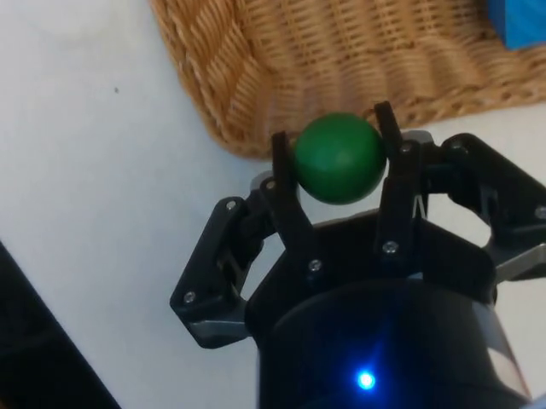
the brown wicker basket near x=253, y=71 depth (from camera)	334mm.
